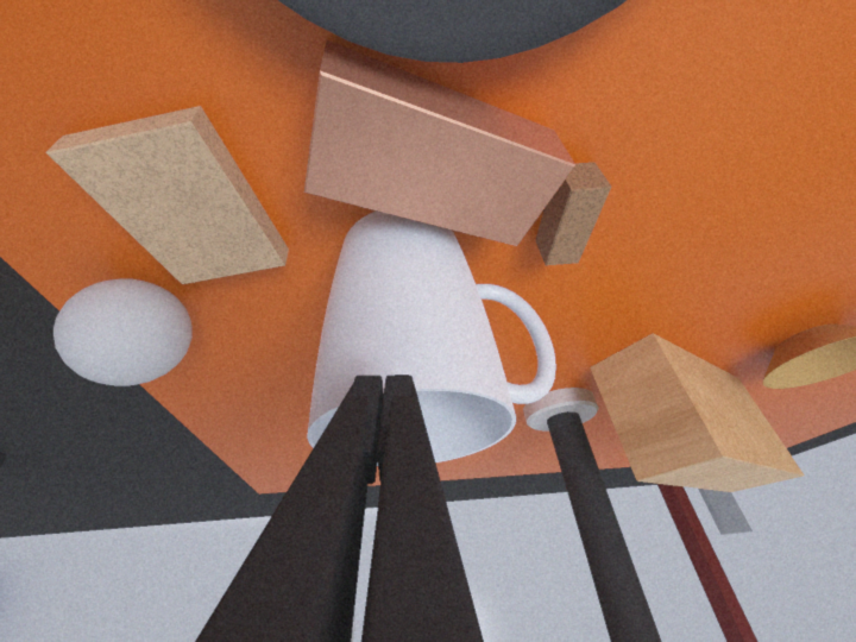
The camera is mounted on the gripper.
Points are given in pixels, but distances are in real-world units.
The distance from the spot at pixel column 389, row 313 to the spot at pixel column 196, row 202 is 12 centimetres.
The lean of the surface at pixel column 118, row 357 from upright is 56 degrees.
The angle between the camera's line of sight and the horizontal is 37 degrees.
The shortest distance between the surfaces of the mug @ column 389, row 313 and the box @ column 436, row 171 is 1 centimetre.
